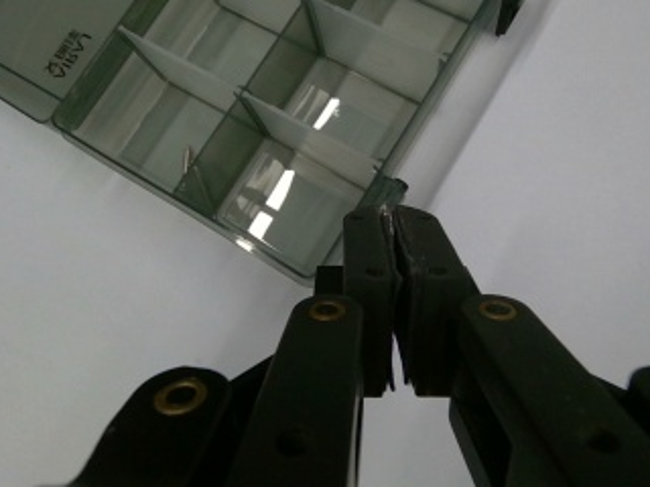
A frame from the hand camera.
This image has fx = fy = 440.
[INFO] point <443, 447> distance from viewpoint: 175 millimeters
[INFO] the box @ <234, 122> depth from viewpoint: 183 millimeters
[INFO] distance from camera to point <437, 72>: 170 millimeters
